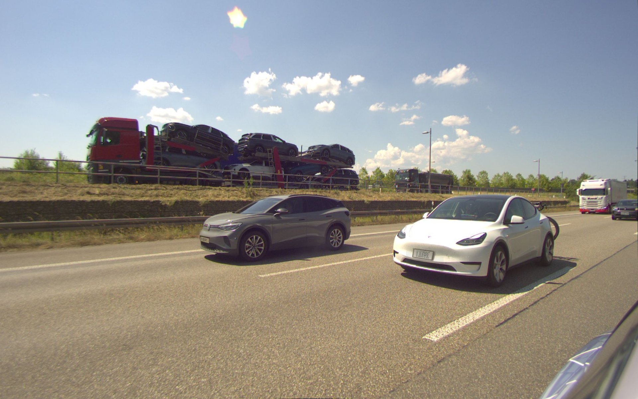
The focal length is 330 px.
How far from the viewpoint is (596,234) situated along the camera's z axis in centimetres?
1375

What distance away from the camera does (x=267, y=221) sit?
818cm

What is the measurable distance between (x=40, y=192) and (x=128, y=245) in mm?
5903

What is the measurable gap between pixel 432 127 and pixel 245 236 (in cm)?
2934

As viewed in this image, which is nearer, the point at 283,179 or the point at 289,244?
the point at 289,244

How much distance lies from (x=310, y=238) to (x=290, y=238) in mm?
673

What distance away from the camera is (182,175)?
19.6 metres

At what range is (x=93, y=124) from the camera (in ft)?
56.0

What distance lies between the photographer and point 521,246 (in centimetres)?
642

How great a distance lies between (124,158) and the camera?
1761 cm

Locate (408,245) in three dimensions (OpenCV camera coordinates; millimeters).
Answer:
(1850, 942, 6514)

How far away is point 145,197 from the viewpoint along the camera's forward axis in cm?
1489

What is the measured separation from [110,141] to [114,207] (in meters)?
5.62

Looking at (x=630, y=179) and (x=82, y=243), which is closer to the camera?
(x=82, y=243)

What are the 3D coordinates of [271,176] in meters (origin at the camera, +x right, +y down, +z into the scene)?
(-3.07, -1.32, 23.47)

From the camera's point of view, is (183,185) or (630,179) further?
(630,179)

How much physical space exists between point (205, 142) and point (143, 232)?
960 cm

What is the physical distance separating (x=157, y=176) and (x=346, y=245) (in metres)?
11.3

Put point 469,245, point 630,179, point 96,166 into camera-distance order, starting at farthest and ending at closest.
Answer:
1. point 630,179
2. point 96,166
3. point 469,245

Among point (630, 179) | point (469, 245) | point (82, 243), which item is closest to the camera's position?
point (469, 245)

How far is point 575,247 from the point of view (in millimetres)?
10020

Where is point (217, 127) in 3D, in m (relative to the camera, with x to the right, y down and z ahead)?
(-6.37, -4.31, 21.55)

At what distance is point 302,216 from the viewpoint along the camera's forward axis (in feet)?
29.2
